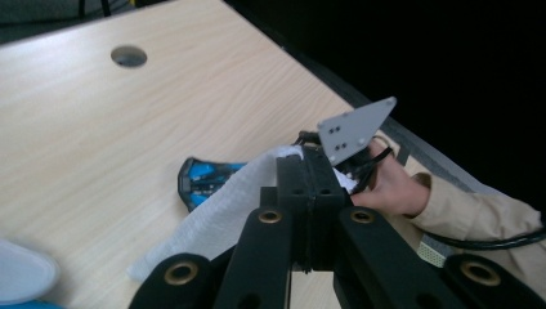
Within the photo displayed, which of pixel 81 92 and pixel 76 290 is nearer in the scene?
pixel 76 290

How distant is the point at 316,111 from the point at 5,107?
1.388ft

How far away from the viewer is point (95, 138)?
33.9 cm

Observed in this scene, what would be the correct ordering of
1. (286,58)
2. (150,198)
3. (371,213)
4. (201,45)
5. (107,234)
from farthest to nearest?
(286,58) > (201,45) > (150,198) > (107,234) > (371,213)

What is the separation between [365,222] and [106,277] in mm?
294

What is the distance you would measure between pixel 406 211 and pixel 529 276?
0.491ft

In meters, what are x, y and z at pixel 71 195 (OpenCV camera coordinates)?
(-0.217, 0.044, 0.299)

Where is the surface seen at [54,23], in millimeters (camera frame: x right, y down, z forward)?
(-932, -558, 1182)

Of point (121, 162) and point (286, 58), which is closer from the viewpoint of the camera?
point (121, 162)

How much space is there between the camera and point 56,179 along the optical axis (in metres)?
0.301

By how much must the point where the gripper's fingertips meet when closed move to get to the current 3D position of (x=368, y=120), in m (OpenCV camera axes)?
(0.089, -0.043, 0.174)

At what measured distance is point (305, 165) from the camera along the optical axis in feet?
0.330

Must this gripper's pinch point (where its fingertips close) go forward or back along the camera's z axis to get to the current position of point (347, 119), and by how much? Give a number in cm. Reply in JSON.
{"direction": "forward", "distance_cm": 18.2}

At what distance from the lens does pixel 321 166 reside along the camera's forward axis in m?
0.095

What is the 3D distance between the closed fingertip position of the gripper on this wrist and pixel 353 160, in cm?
21.1

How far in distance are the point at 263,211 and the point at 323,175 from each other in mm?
26

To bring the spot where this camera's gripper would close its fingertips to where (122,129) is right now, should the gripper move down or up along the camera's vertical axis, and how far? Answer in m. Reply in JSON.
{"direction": "up", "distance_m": 0.040}

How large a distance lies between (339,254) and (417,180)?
34.7cm

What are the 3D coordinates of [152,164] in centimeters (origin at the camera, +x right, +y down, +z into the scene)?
(-15.0, 1.2, 34.6)

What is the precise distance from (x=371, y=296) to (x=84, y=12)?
1.633 m

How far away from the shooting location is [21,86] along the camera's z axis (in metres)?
0.340

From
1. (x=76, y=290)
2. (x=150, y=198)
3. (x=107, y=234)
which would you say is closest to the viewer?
(x=76, y=290)

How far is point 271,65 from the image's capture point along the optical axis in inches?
20.36

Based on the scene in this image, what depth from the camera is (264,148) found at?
0.416m

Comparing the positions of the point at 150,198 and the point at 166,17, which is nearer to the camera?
the point at 150,198

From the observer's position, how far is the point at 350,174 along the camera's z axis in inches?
12.00

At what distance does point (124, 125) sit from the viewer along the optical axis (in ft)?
1.180
